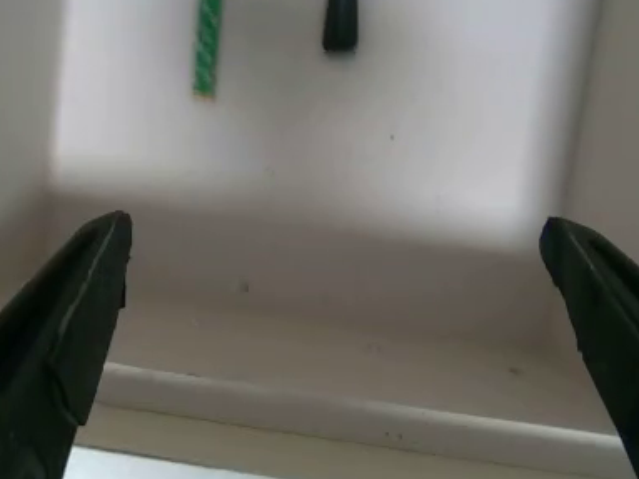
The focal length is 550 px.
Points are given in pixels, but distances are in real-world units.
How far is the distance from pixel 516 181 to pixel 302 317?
6.60 inches

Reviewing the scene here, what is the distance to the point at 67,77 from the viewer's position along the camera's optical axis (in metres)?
0.350

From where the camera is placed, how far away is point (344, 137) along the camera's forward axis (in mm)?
365

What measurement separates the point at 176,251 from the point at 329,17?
7.18 inches

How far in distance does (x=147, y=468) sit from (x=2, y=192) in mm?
203

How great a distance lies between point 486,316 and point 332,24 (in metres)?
0.217

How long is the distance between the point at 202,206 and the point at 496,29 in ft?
0.733

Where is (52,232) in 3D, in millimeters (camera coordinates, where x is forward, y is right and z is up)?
(361, -180, 4)

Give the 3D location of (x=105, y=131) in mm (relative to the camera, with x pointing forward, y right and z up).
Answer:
(357, -141, 72)

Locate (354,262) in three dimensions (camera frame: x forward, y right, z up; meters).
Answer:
(0.369, 0.023, -0.016)

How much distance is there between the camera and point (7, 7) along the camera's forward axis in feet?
0.936

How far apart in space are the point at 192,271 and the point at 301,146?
112 millimetres

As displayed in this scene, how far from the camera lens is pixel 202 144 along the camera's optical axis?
14.31 inches

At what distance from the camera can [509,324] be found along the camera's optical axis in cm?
37.0

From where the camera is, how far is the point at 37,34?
318 mm

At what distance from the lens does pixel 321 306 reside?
1.221ft

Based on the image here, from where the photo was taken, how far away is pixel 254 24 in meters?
0.357

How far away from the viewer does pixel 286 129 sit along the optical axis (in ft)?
1.195
